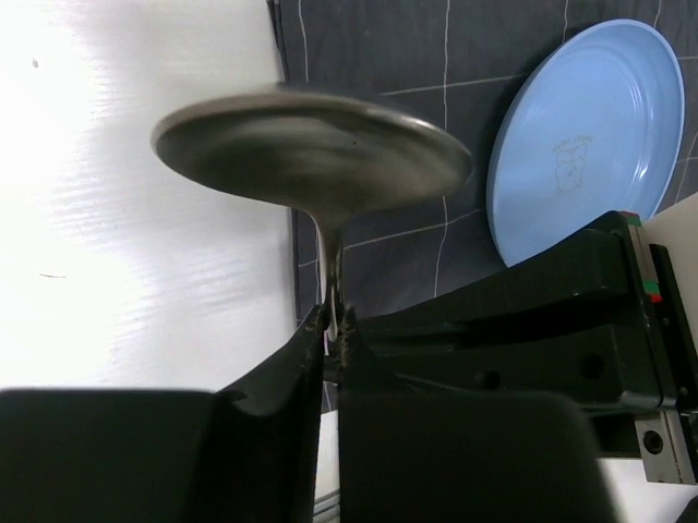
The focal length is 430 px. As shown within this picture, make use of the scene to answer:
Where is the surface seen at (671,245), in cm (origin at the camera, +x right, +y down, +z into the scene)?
(9.9, -0.6, 13.0)

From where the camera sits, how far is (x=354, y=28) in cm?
22.8

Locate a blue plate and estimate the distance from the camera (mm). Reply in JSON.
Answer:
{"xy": [589, 131], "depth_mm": 333}

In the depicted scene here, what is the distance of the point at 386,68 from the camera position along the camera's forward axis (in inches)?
9.61

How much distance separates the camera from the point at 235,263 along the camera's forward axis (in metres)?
0.253

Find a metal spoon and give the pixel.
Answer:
(316, 147)

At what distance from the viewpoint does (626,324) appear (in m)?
0.123

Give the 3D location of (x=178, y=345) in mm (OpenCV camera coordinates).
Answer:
(-103, 48, 257)

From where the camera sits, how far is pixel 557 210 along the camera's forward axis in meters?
0.350

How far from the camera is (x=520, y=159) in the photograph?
0.312m

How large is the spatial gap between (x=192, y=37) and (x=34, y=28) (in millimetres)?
63

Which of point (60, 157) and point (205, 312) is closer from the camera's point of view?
point (60, 157)

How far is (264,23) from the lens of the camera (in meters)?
0.213

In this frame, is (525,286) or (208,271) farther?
(208,271)

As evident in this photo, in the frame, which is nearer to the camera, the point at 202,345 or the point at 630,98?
the point at 202,345

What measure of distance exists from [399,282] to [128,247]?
0.173 m

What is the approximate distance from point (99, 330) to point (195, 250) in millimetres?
68

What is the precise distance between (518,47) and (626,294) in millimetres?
217

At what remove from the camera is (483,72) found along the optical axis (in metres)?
0.273
